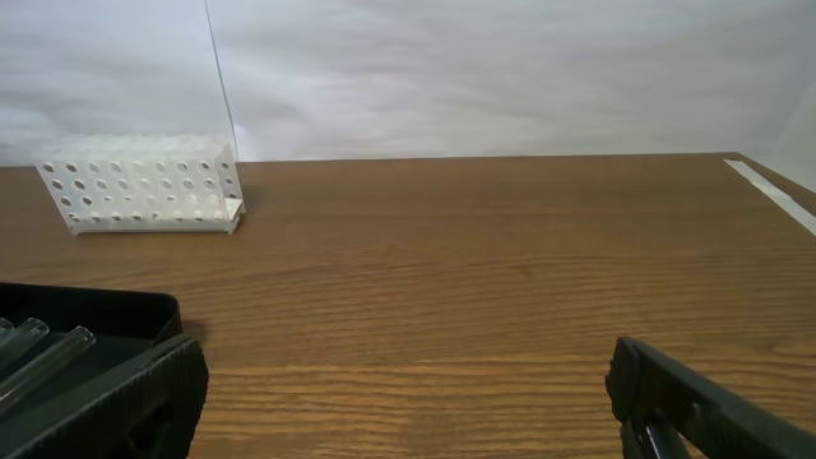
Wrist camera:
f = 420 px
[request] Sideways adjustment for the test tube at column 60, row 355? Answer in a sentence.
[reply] To line the gripper up with the test tube at column 60, row 355, it needs to move 26.2 centimeters left.
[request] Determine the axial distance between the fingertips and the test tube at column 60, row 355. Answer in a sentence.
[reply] The forward distance from the fingertips along the approach axis to the test tube at column 60, row 355 is 15.2 centimeters.
